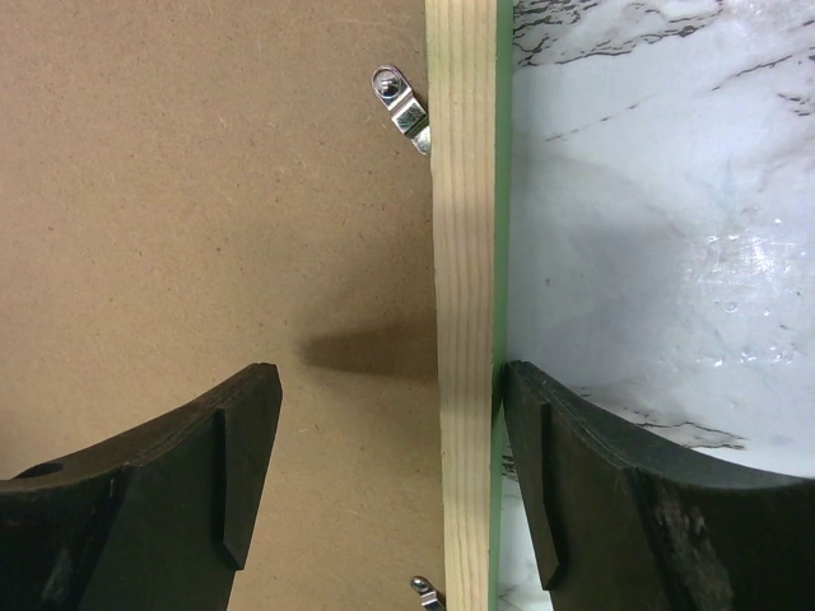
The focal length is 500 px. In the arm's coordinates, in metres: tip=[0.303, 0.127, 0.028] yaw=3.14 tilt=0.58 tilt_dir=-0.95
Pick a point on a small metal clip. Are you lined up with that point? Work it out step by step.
Small metal clip: at (391, 88)
Where the gripper would land: (400, 361)
Gap right in the picture ≈ -0.001 m
Gap up in the picture ≈ 0.079 m
Picture right, in the arm's axes = (cos(yaw), sin(yaw)) = (cos(3.14), sin(3.14)) = (-1.000, 0.002)
Picture up, in the arm's axes = (-sin(yaw), cos(yaw)) = (-0.002, -1.000)
Move = gap right × picture right + gap up × picture up = -0.001 × (-1.000, 0.002) + 0.079 × (-0.002, -1.000) = (0.001, -0.079) m
New position = tip + move = (0.303, 0.127) + (0.001, -0.079) = (0.304, 0.048) m
Length of the move = √(0.001² + (-0.079)²) = 0.079 m
Lined up (within 0.02 m)? 0.079 ≥ 0.02, so no
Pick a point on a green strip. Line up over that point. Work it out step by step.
Green strip: at (507, 121)
Where the gripper would land: (400, 361)
Gap right in the picture ≈ 0.029 m
Gap up in the picture ≈ 0.071 m
Picture right, in the arm's axes = (cos(yaw), sin(yaw)) = (cos(3.14), sin(3.14)) = (-1.000, 0.002)
Picture up, in the arm's axes = (-sin(yaw), cos(yaw)) = (-0.002, -1.000)
Move = gap right × picture right + gap up × picture up = 0.029 × (-1.000, 0.002) + 0.071 × (-0.002, -1.000) = (-0.029, -0.071) m
New position = tip + move = (0.303, 0.127) + (-0.029, -0.071) = (0.274, 0.056) m
Length of the move = √((-0.029)² + (-0.071)²) = 0.077 m
Lined up already (within 0.02 m)? 0.077 ≥ 0.02, so no
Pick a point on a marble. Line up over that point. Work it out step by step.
Marble: at (664, 213)
Where the gripper would land: (400, 361)
Gap right in the picture ≈ 0.067 m
Gap up in the picture ≈ 0.050 m
Picture right, in the arm's axes = (cos(yaw), sin(yaw)) = (cos(3.14), sin(3.14)) = (-1.000, 0.002)
Picture up, in the arm's axes = (-sin(yaw), cos(yaw)) = (-0.002, -1.000)
Move = gap right × picture right + gap up × picture up = 0.067 × (-1.000, 0.002) + 0.050 × (-0.002, -1.000) = (-0.067, -0.050) m
New position = tip + move = (0.303, 0.127) + (-0.067, -0.050) = (0.236, 0.077) m
Length of the move = √((-0.067)² + (-0.050)²) = 0.084 m
Lined up already (within 0.02 m)? 0.084 ≥ 0.02, so no
